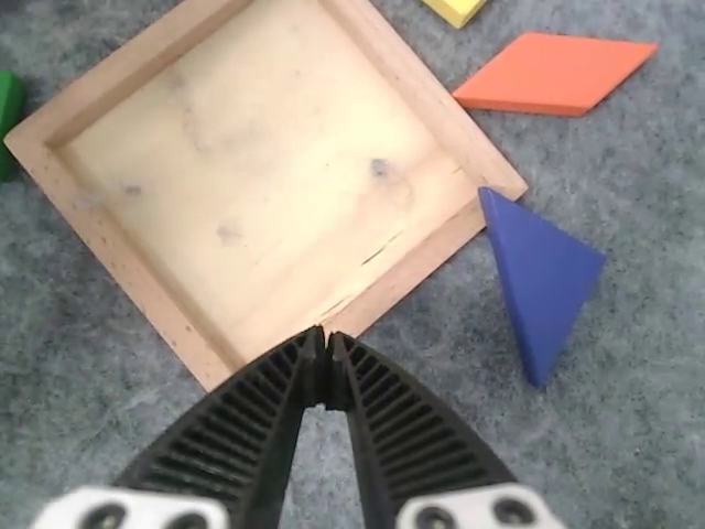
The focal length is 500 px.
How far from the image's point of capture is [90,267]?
6.74 inches

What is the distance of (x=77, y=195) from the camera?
166mm

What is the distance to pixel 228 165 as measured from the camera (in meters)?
0.173

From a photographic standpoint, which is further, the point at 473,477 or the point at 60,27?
the point at 60,27

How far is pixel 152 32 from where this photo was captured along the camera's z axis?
0.172m

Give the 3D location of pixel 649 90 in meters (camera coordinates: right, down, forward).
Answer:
(0.109, -0.062, 0.182)

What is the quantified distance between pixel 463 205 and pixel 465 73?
0.160 ft

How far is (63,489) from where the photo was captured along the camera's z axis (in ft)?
0.539

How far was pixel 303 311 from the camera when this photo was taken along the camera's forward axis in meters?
0.169

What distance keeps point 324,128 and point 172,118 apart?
0.173ft

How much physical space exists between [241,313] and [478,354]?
0.268 ft

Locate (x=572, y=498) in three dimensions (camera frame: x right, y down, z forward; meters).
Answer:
(0.075, 0.079, 0.167)

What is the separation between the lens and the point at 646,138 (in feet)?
0.591

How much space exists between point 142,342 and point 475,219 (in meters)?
0.120

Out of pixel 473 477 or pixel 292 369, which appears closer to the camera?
pixel 473 477

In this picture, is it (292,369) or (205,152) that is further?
(205,152)

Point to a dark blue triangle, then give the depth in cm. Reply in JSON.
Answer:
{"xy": [540, 276], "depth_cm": 16.4}

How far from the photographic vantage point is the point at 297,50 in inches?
7.02

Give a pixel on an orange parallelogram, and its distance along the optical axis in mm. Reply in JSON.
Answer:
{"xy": [551, 76], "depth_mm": 175}
